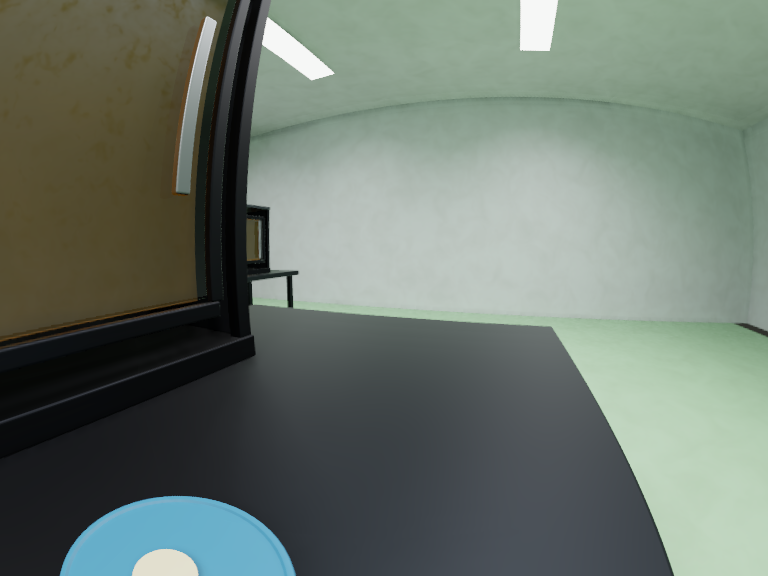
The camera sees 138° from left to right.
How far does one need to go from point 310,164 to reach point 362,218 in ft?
4.95

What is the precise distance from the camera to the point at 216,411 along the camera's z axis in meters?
0.41

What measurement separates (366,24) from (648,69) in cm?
357.0

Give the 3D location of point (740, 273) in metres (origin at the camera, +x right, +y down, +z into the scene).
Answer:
(6.056, -0.246, 2.951)

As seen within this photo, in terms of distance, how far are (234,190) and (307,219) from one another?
17.195 feet

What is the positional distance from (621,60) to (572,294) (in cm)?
339.7

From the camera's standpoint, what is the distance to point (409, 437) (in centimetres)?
37.3

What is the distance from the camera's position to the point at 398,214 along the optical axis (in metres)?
5.01

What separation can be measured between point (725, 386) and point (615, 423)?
4.646 feet

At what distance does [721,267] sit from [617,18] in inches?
166.20

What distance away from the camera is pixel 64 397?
26.4 centimetres

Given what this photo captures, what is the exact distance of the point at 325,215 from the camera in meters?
5.47

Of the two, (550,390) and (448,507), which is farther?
(550,390)

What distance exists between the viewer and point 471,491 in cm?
26.5

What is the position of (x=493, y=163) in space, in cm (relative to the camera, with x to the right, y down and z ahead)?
(165.8, -188.5, 439.1)

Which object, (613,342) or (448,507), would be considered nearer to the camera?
(448,507)

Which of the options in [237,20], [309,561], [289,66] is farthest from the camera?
[289,66]

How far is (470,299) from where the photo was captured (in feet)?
15.65

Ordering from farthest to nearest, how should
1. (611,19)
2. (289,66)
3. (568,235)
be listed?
(568,235)
(289,66)
(611,19)

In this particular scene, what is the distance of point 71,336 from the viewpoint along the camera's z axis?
0.904 feet

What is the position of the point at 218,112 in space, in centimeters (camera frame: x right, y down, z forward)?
(-31.8, -33.8, 49.3)

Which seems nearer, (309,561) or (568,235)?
(309,561)

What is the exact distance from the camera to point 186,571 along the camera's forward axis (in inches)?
4.53
